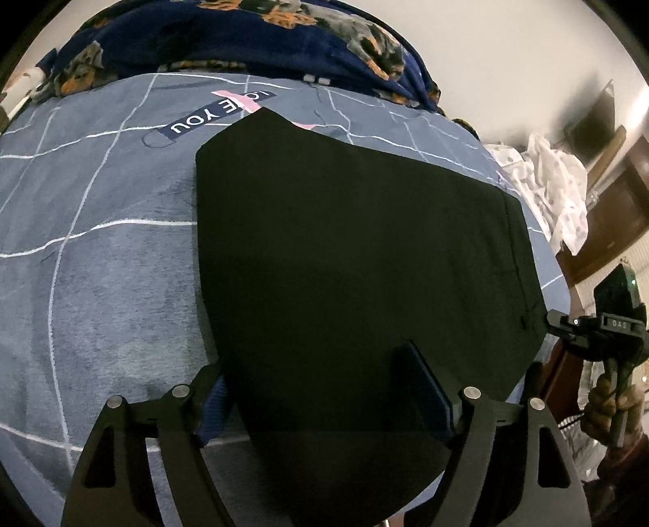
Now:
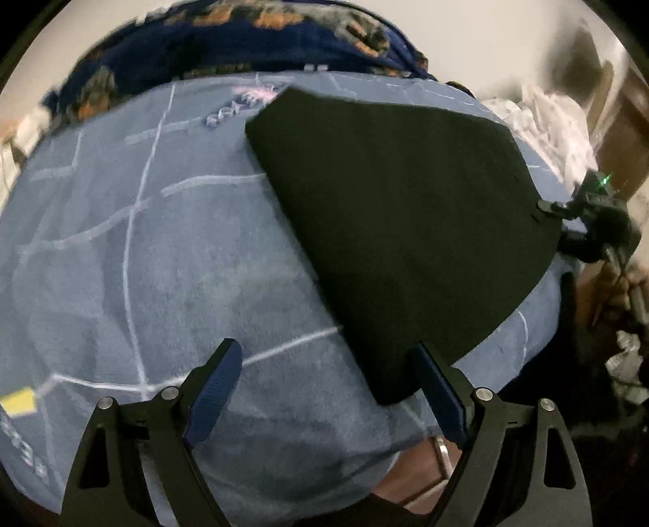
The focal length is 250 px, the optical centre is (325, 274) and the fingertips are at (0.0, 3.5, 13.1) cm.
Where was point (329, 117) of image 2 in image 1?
[302, 154]
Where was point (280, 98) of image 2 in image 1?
[247, 121]
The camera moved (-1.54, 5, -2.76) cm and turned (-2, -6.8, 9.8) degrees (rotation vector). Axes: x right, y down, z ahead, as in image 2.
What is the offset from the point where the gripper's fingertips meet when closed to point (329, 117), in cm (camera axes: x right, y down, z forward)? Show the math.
Same point in image 1: (302, 154)
Lens distortion: too large to triangulate
Depth ≈ 17.5 cm
Right of the camera ≈ 0.4 cm
Down from the camera ≈ -12.8 cm
From the fingertips = (right, down, depth) - fingertips = (0.4, -12.8, 17.5) - (0.0, 3.5, 13.1) = (0.4, -16.3, 4.4) cm
If I closed now, would that point be between the fingertips? no
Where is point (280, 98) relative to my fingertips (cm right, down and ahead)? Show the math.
Same point in image 1: (247, 121)
Lens distortion: too large to triangulate
Depth ≈ 18.1 cm
Right of the camera ≈ -4.0 cm
Down from the camera ≈ -15.8 cm
From the fingertips = (right, down, depth) - fingertips = (-4.0, -15.8, 18.1) - (0.0, 3.5, 13.1) = (-4.0, -19.3, 5.0) cm
If I closed now, would that point be between the fingertips? no
